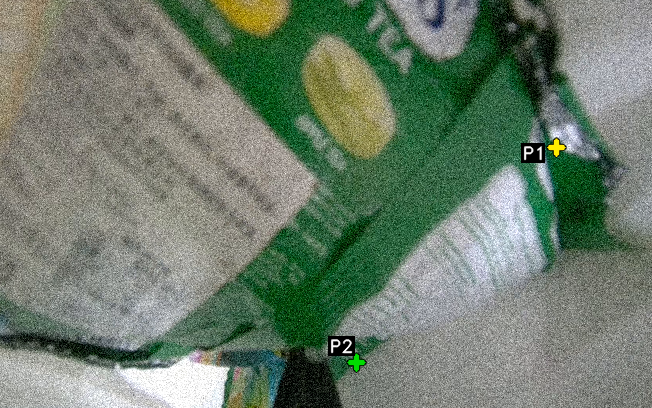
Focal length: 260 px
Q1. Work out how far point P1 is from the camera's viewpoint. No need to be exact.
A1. About 62 mm

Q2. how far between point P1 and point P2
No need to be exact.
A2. About 99 mm

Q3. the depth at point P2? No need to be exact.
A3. About 115 mm

